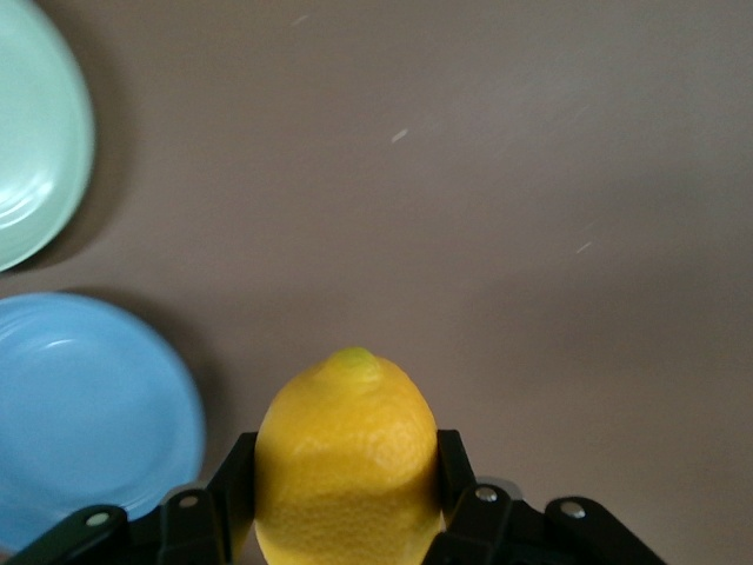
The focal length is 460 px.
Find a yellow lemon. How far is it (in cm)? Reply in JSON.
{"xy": [347, 452], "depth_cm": 12.4}
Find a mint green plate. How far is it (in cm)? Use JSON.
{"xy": [30, 141], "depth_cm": 30.6}
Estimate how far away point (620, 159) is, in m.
0.331
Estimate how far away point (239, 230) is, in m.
0.328
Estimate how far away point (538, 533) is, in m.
0.105
